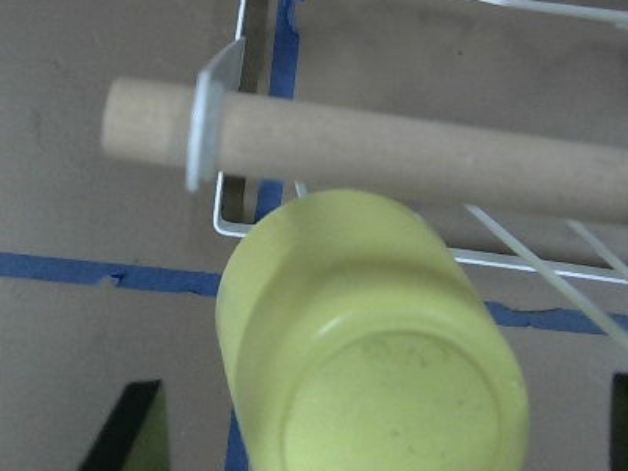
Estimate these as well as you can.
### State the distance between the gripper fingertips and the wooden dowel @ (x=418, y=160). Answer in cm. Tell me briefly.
It measures 7 cm.

